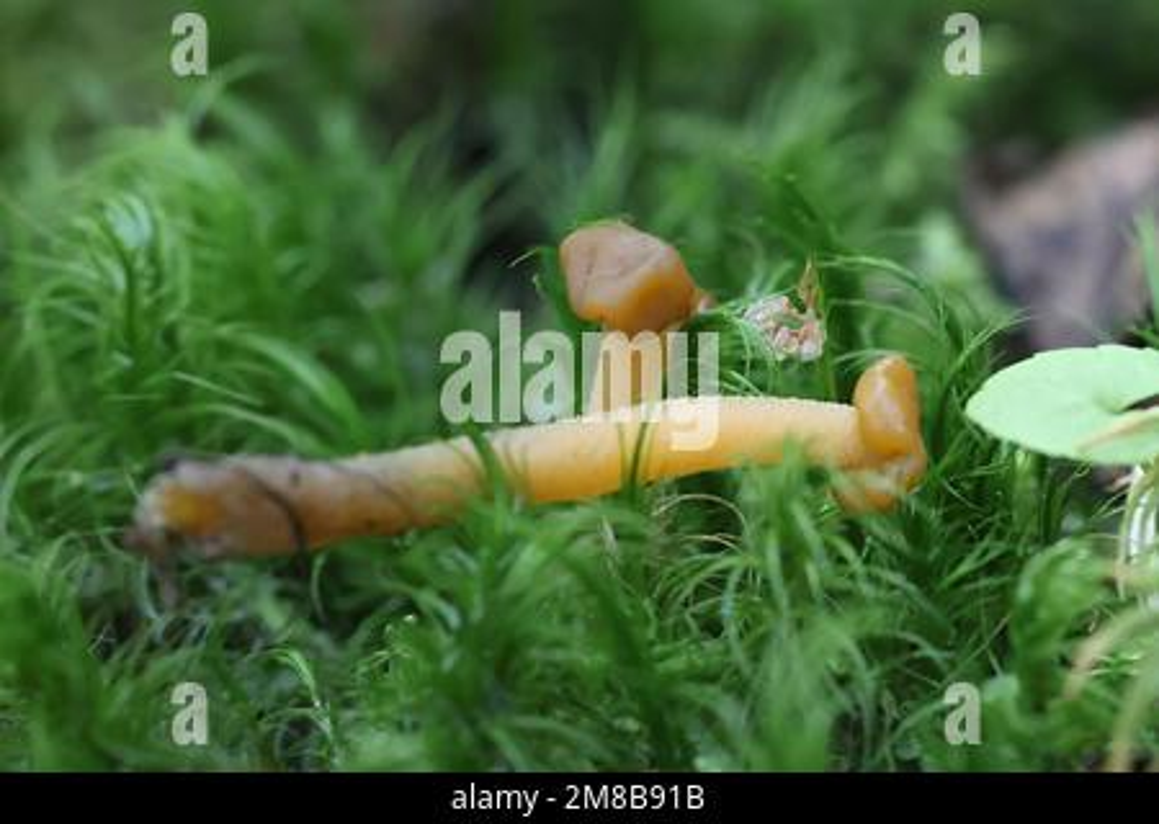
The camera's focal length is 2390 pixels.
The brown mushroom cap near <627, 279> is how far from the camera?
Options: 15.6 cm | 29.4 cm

15.6 cm

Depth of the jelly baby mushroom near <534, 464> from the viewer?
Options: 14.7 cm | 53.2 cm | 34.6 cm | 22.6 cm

14.7 cm

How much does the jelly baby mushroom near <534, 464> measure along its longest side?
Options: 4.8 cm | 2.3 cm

4.8 cm

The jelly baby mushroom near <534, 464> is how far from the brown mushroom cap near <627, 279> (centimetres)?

1.6 cm

